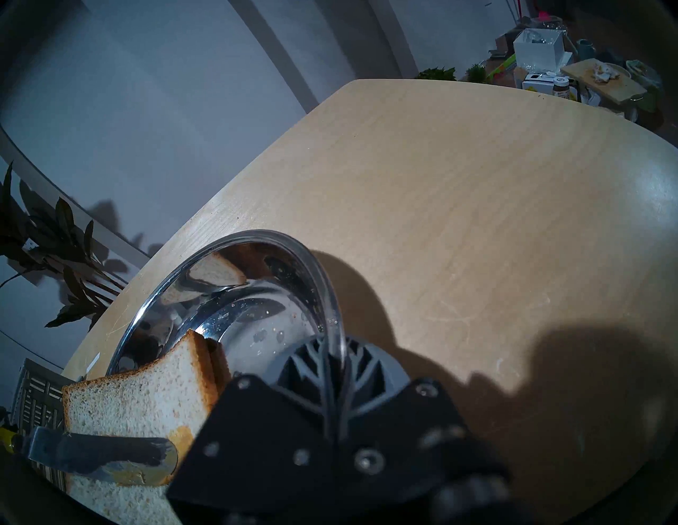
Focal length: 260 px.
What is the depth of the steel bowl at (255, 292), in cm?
15.7
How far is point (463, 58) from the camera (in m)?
1.56
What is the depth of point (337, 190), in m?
0.21
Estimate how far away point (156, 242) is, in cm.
150.7
